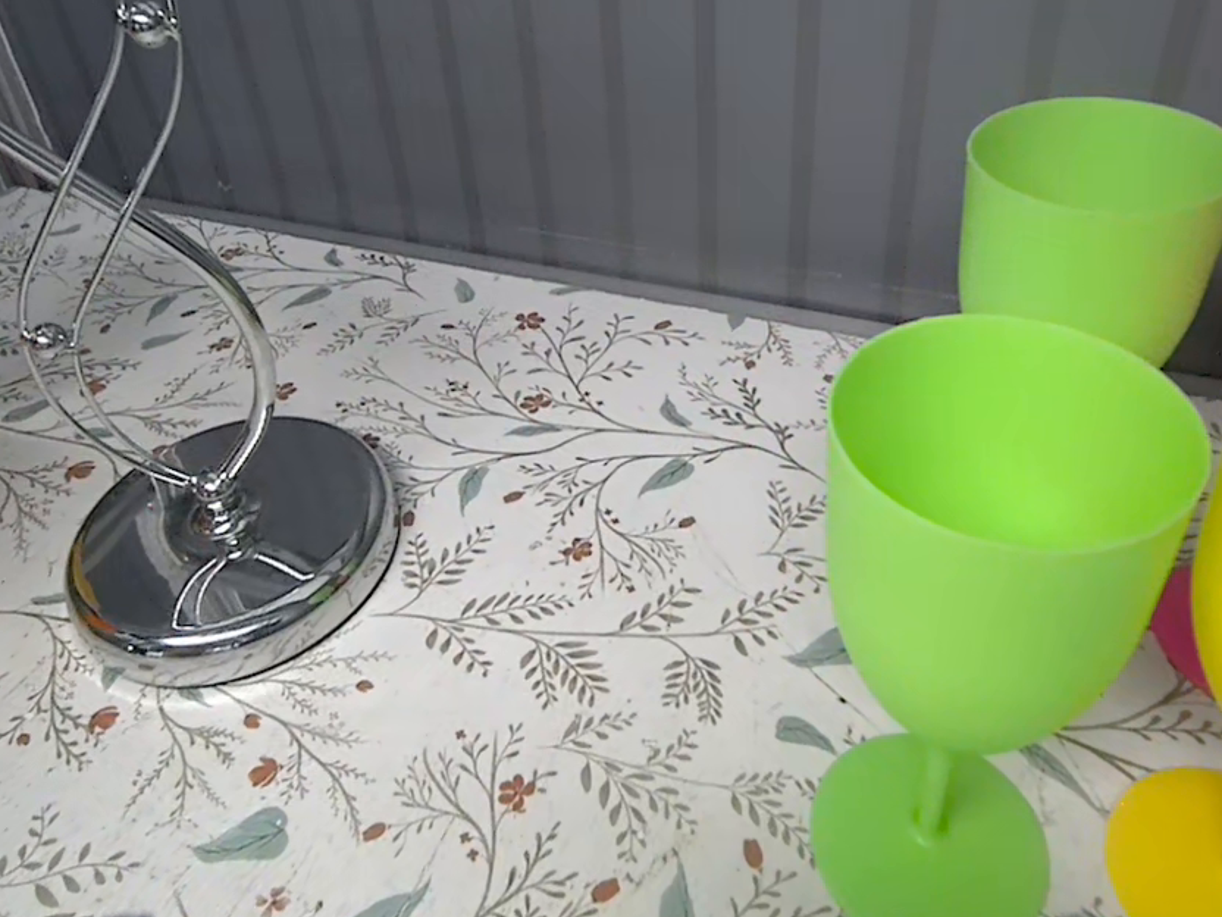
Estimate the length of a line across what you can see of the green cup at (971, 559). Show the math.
Real size ≈ 18.5 cm
Edge pixels: (842, 908), (1058, 327)
Apparent size = √((1058 - 842)² + (908 - 327)²) = 620 px
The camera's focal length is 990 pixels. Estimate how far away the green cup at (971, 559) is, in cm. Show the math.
Depth = focal length · real size / apparent size = 990 · 18.5 / 620 = 29.5 cm
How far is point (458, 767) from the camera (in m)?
0.365
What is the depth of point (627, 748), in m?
0.365
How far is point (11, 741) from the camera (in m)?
0.391
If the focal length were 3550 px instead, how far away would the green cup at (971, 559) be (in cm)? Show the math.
Depth = focal length · real size / apparent size = 3550 · 18.5 / 620 = 105.9 cm
